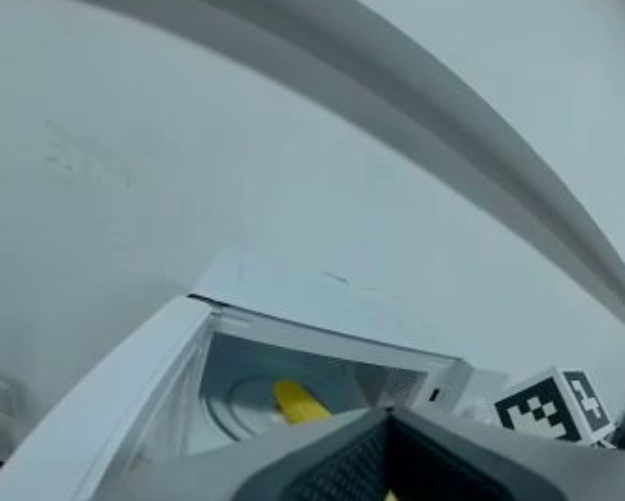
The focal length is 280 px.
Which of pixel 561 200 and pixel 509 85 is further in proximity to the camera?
pixel 561 200

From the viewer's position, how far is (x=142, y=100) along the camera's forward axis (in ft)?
1.805

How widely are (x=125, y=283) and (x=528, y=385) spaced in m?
0.715

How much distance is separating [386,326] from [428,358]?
0.247 feet

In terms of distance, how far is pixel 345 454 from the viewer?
0.074 metres

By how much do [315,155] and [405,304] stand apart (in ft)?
1.472

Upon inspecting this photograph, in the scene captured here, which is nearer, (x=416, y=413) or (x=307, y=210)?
(x=416, y=413)

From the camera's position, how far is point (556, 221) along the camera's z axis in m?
0.801

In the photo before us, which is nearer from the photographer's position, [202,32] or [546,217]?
[202,32]

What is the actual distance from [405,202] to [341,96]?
29.9 cm

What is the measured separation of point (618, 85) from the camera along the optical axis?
23.89 inches

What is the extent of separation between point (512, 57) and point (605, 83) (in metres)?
0.544

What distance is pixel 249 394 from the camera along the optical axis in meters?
0.457

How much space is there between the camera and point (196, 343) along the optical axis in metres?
0.226

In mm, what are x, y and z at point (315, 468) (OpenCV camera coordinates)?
(-2, 59, 65)

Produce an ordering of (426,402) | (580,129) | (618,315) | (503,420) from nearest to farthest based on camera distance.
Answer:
(503,420) < (426,402) < (580,129) < (618,315)

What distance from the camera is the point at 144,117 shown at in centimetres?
55.6

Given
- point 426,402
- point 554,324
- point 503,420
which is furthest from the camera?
point 554,324

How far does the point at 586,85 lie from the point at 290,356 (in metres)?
1.173

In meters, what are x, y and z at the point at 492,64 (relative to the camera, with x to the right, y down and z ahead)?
(0.381, -0.439, 0.503)

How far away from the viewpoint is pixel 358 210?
26.37 inches

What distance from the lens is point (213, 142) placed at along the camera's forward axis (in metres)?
0.592

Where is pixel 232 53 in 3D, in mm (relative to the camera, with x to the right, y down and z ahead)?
(-189, -423, 568)
